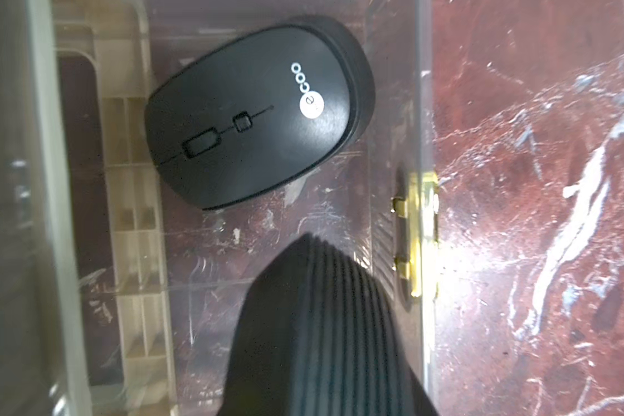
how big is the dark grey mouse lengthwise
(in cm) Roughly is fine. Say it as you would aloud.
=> Ten centimetres
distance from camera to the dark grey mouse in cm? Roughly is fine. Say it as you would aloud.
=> Fourteen centimetres
